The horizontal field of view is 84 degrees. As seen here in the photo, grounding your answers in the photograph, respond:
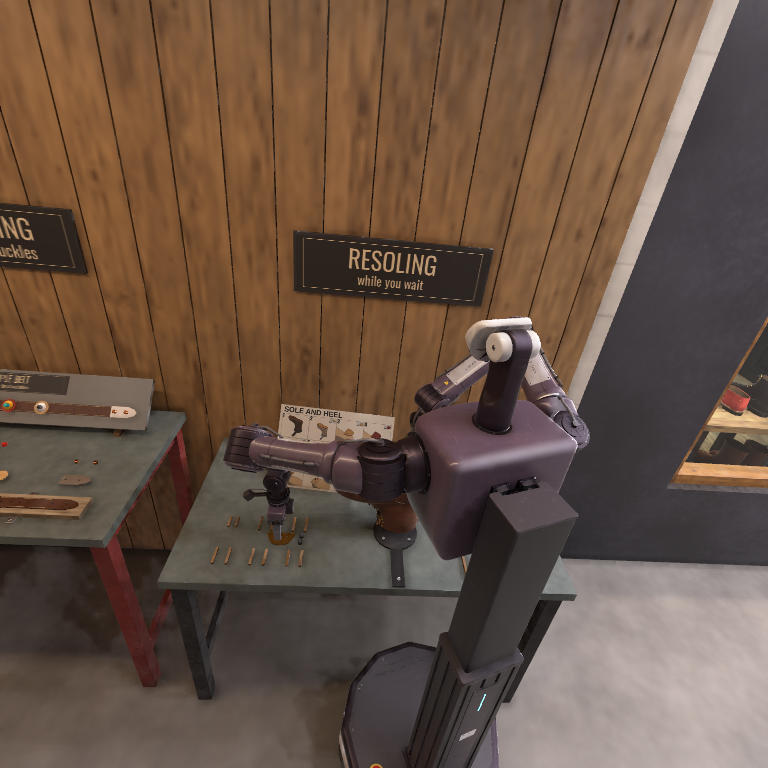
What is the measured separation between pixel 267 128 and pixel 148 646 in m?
1.797

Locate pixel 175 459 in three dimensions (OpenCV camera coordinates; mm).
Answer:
(-849, 307, 1735)

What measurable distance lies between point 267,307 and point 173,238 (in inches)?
14.12

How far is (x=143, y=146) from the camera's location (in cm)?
124.3

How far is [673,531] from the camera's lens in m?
2.264

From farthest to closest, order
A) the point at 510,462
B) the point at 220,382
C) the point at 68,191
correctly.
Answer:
the point at 220,382 > the point at 68,191 > the point at 510,462

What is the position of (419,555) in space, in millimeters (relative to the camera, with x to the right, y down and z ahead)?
(115, 553, 1376)

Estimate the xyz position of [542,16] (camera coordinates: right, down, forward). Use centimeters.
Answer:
(41.7, -96.6, 112.1)

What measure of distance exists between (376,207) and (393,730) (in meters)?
1.683

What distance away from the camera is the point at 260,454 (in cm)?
86.6

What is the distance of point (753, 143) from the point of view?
1334 millimetres

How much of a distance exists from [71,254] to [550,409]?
1528 millimetres

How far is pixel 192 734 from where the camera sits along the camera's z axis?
5.021ft

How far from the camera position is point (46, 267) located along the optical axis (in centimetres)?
139.9

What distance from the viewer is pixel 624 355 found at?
170.8cm

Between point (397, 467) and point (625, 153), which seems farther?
point (625, 153)

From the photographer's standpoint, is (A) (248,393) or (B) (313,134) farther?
(A) (248,393)

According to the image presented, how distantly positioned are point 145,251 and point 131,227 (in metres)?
0.078

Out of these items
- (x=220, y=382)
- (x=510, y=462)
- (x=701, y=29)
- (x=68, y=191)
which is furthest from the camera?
(x=220, y=382)

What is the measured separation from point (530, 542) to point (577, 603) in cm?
176.2

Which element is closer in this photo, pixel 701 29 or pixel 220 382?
pixel 701 29

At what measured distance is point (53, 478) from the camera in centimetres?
134.7

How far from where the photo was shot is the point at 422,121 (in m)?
1.233
